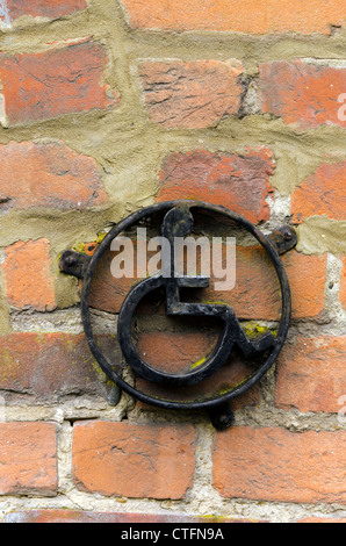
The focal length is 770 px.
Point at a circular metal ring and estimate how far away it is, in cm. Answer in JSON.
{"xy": [237, 388], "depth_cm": 66.8}
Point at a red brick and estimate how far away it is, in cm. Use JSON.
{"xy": [114, 517], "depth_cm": 68.8}
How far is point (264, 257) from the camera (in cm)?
68.5
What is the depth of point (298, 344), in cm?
68.9
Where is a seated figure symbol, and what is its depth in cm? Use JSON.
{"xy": [177, 307], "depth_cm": 65.3}
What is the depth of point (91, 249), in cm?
68.8
